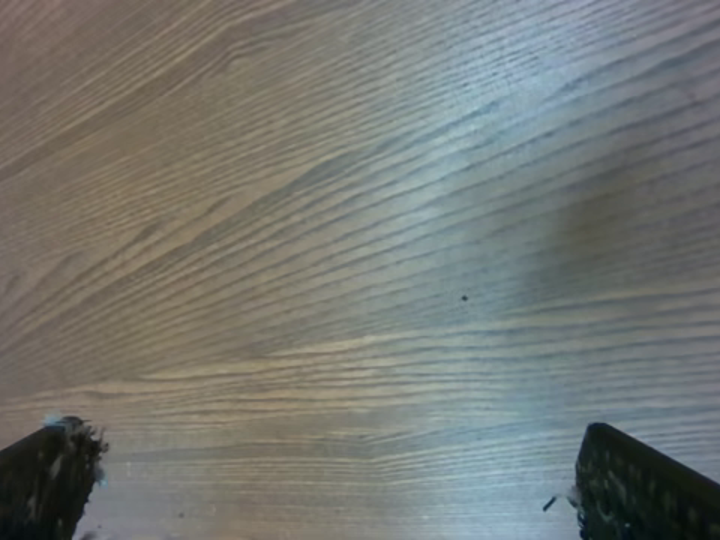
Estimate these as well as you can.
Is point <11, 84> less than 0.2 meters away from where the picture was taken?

No

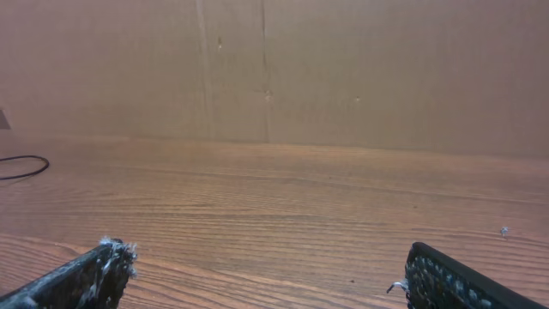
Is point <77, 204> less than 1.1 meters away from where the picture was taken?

Yes

